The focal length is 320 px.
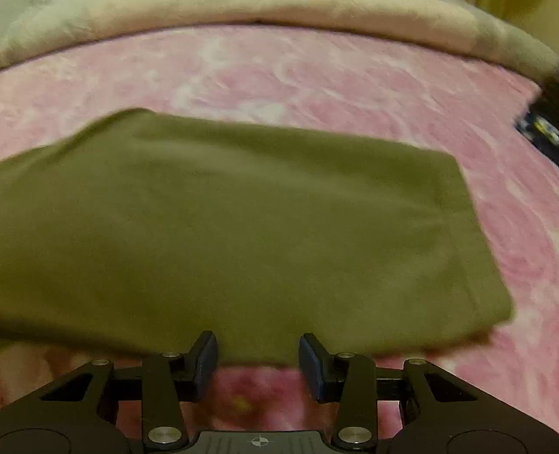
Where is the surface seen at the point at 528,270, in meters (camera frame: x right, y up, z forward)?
(0.205, -0.028, 0.203)

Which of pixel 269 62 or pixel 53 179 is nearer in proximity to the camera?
pixel 53 179

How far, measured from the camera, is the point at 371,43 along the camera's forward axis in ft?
1.833

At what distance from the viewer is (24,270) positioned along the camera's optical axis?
0.164 m

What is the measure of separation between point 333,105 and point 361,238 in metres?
0.201

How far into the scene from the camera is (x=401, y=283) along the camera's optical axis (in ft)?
0.588

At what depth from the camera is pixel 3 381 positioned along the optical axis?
4.79 inches

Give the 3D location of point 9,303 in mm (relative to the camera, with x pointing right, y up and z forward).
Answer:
(-173, -44, 147)

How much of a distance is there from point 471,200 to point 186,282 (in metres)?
0.204

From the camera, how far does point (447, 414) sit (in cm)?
5.6

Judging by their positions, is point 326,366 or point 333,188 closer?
point 326,366

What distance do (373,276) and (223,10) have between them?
2.003 ft

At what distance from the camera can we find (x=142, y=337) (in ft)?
0.493

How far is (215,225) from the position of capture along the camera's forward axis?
0.201 meters

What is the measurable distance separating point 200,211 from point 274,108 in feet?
0.554

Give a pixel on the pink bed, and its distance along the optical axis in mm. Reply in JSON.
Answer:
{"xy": [304, 82], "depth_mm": 381}

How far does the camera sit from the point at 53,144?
0.846ft

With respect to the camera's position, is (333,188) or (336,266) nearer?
(336,266)
